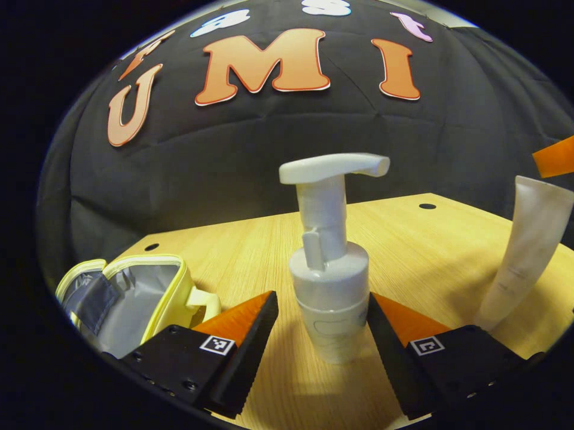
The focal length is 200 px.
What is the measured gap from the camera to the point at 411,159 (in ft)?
1.770

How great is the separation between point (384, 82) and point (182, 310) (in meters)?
0.774

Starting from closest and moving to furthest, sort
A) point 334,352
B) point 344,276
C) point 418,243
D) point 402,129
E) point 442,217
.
point 344,276 → point 334,352 → point 418,243 → point 442,217 → point 402,129

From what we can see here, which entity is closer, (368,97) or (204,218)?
(368,97)

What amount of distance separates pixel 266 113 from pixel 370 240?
1.500 feet

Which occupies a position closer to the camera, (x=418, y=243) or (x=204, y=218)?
(x=418, y=243)

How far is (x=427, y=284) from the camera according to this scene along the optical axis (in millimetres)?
195

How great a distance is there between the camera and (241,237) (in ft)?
1.644

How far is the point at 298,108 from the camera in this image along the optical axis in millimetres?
458

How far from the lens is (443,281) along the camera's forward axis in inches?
7.37

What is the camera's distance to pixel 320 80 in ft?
1.348

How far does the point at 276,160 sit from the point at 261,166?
0.048 m

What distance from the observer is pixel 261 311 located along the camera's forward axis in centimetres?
11.6

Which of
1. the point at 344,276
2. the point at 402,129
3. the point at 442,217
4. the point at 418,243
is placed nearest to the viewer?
the point at 344,276

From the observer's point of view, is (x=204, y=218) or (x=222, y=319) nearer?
(x=222, y=319)

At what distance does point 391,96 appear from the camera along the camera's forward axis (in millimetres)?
430

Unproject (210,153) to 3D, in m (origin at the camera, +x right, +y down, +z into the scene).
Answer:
(-0.230, -0.200, 0.506)

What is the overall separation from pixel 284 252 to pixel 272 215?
269 millimetres

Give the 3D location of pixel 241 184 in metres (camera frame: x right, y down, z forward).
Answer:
(-0.141, -0.105, 0.565)

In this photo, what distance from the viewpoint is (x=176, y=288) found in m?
0.185

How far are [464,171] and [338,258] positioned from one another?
0.918 m

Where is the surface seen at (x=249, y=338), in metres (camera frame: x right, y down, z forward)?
(-0.024, 0.074, 0.082)

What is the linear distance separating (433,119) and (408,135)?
0.155m
